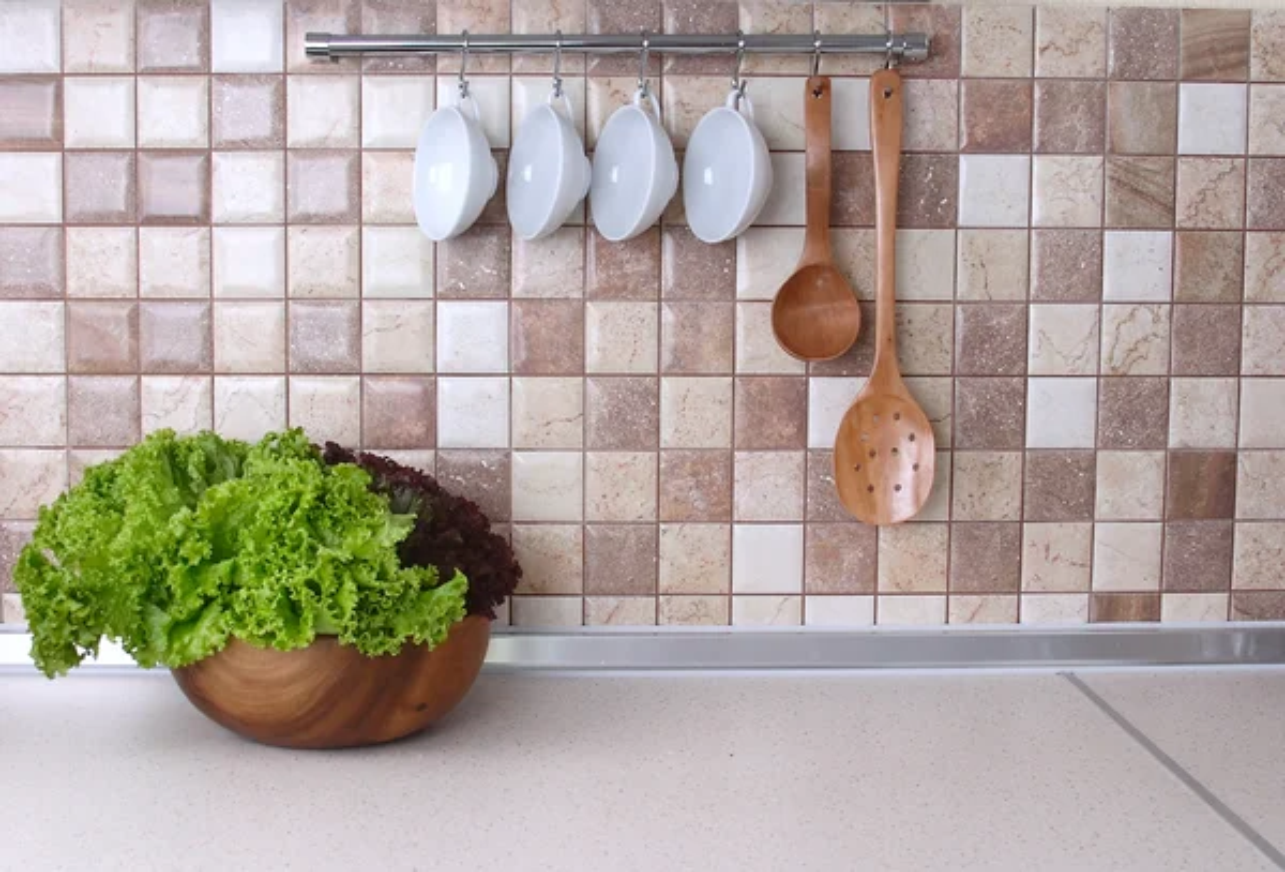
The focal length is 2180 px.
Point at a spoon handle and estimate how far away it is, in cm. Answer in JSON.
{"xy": [885, 208], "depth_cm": 155.7}
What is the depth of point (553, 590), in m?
1.600
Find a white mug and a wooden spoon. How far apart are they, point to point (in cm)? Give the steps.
White mug: at (632, 170), depth ≈ 154.5 cm
Wooden spoon: at (883, 401), depth ≈ 158.1 cm
Difference across the image ≈ 24.4 cm
Depth difference = 158.1 - 154.5 = 3.6 cm
Total distance = √(difference across the image² + depth difference²) = √(24.4² + 3.6²) = 24.7 cm
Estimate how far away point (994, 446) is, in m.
1.605
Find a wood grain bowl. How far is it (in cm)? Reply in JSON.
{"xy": [335, 688], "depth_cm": 136.4}
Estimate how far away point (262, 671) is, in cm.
135.8
